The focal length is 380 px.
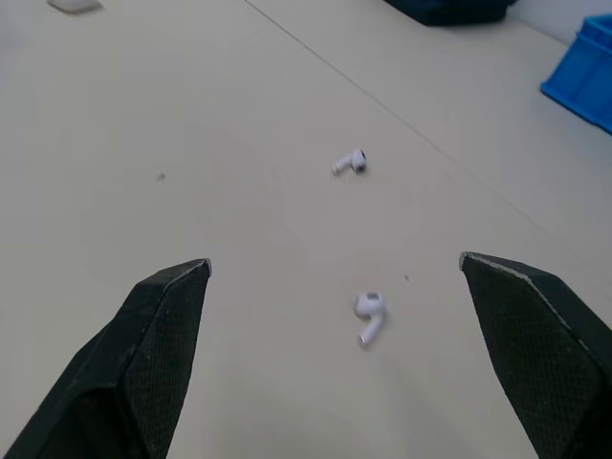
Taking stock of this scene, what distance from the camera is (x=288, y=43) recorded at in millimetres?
424

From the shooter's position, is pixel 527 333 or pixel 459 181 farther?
pixel 459 181

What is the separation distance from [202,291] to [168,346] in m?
0.028

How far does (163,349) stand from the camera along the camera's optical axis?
0.069 metres

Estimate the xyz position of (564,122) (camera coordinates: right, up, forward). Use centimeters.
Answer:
(28.8, 12.1, 41.3)

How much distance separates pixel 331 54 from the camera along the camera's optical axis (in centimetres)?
42.2

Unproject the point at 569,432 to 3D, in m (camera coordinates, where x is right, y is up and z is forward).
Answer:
(0.044, -0.034, 0.062)

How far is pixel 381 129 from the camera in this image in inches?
13.47

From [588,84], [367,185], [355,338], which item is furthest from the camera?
[588,84]

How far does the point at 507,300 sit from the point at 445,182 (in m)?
0.247

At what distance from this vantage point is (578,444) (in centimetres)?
6.1

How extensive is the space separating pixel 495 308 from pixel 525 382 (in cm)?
1.7

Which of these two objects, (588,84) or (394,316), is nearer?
(394,316)

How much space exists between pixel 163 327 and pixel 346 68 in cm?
39.6

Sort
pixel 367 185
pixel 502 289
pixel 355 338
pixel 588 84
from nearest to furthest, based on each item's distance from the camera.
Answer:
1. pixel 502 289
2. pixel 355 338
3. pixel 367 185
4. pixel 588 84

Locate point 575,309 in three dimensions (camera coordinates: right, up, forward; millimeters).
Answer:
(48, -14, 66)

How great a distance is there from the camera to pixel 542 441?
0.069 m

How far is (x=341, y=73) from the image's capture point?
15.64 inches

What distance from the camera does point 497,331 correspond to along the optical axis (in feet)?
0.276

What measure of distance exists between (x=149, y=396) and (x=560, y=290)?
0.078 metres

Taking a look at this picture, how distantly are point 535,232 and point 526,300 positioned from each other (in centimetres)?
25.4

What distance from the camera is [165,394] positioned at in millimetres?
70

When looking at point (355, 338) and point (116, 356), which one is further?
point (355, 338)
